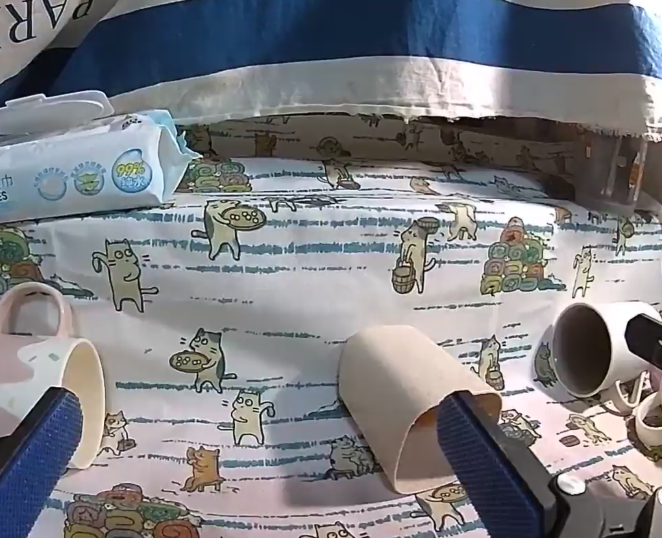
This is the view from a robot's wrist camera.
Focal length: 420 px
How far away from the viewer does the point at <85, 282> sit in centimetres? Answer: Roughly 23.7 cm.
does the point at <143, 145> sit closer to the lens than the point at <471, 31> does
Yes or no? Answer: yes
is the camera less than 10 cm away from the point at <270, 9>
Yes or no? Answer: no
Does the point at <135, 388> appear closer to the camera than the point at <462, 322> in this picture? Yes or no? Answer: yes
